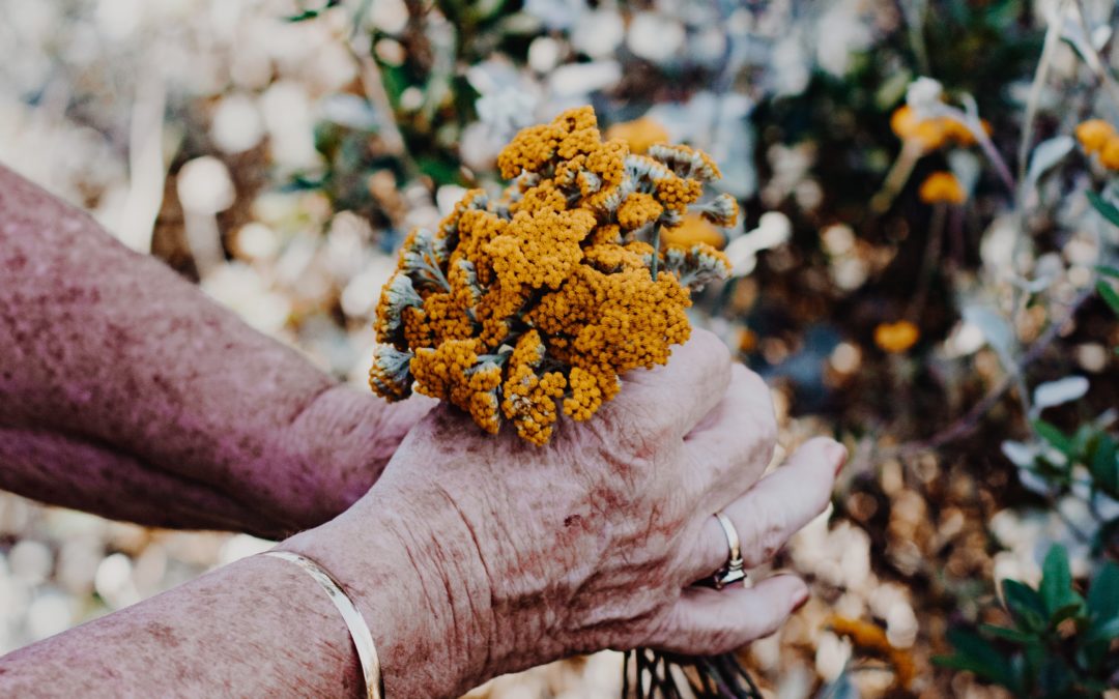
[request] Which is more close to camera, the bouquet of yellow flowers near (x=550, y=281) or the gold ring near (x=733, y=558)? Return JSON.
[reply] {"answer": "bouquet of yellow flowers"}
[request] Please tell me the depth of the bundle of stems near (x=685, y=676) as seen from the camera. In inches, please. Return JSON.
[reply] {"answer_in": 14.0}
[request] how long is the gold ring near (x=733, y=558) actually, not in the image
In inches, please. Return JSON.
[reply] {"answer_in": 0.8}
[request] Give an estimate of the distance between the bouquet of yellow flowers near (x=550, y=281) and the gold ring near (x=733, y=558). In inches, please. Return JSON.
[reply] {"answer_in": 4.4}
